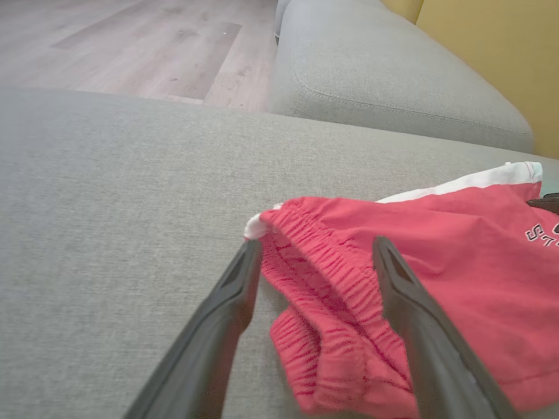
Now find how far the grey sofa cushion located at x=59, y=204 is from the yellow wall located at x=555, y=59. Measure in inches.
36.1
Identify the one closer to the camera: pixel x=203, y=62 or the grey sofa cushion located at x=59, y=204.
grey sofa cushion located at x=59, y=204
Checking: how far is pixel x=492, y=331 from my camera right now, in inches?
4.8
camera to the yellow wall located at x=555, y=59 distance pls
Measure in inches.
22.2
